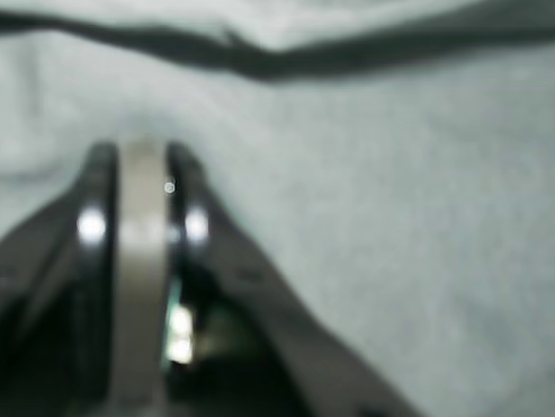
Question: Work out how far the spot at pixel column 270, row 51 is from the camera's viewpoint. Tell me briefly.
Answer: It's about 13.0 cm away.

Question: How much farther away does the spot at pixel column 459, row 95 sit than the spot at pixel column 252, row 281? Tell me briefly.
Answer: By about 6.0 cm.

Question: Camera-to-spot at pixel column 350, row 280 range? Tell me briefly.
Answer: It's about 13.7 cm away.

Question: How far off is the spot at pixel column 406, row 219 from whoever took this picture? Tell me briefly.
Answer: Looks like 14.2 cm.

